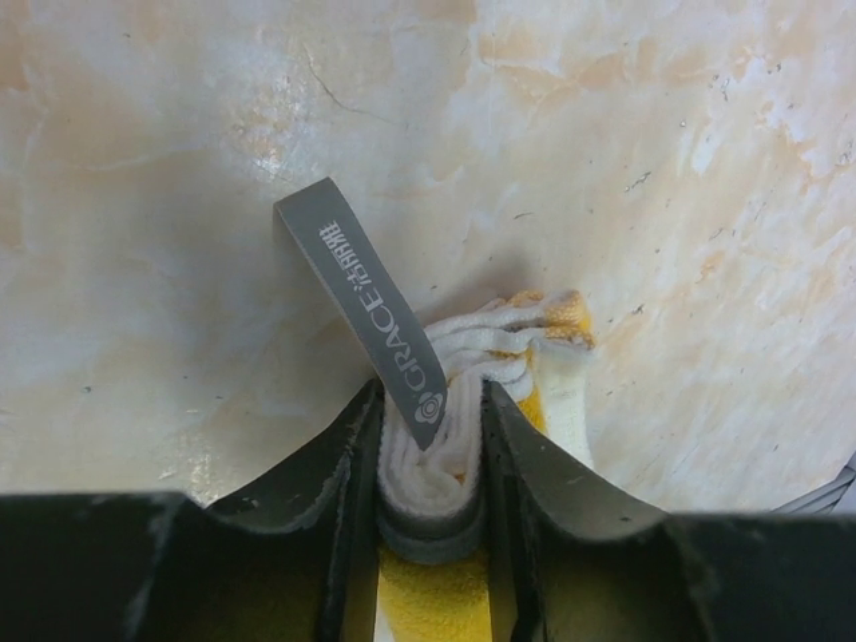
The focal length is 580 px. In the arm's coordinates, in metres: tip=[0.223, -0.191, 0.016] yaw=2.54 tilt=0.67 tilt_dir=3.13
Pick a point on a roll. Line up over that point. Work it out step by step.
Roll: at (446, 462)
Going straight down, the gripper lands at: (410, 375)
Offset right in the image ~ -0.013 m (measured parallel to the ground, though from here the point appears right of the landing spot)
Offset up in the image ~ 0.005 m (measured parallel to the ground, though from here the point appears below the landing spot)
Image right, in the arm's axes = (cos(yaw), sin(yaw)) = (cos(2.54), sin(2.54)) = (-0.824, 0.566)
Image up, in the arm's axes = (-sin(yaw), cos(yaw)) = (-0.566, -0.824)
Move = offset right * image right + offset up * image up = -0.013 * (-0.824, 0.566) + 0.005 * (-0.566, -0.824) = (0.008, -0.011) m
Goal = tip + move = (0.223, -0.191) + (0.008, -0.011) = (0.231, -0.202) m
Distance to move = sqrt(0.008**2 + (-0.011)**2) = 0.014 m
Lined up before the move (within 0.02 m)? 0.014 < 0.02, so yes
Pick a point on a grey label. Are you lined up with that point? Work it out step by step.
Grey label: at (364, 296)
Going straight down, the gripper lands at: (410, 375)
Offset right in the image ~ -0.017 m
Offset up in the image ~ 0.034 m
Image right, in the arm's axes = (cos(yaw), sin(yaw)) = (cos(2.54), sin(2.54)) = (-0.824, 0.566)
Image up, in the arm's axes = (-sin(yaw), cos(yaw)) = (-0.566, -0.824)
Move = offset right * image right + offset up * image up = -0.017 * (-0.824, 0.566) + 0.034 * (-0.566, -0.824) = (-0.005, -0.038) m
Goal = tip + move = (0.223, -0.191) + (-0.005, -0.038) = (0.218, -0.229) m
Distance to move = sqrt((-0.005)**2 + (-0.038)**2) = 0.038 m
Lined up (within 0.02 m)? 0.038 >= 0.02, so no
